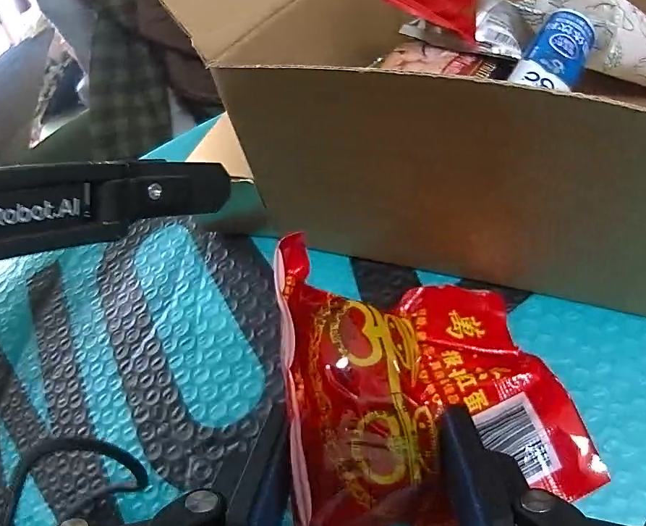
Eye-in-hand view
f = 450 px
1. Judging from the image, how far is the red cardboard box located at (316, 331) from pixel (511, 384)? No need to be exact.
red cardboard box not found
2. How far is the cardboard box located at (524, 194) from where the picture was taken? No need to be exact.
roughly 0.11 meters
3. Locate a red snack bag and estimate the distance from the camera (meters).
(416, 404), 0.11 meters
4. Which is nearer to us in this shot, pixel (48, 8) or pixel (203, 227)?
pixel (203, 227)
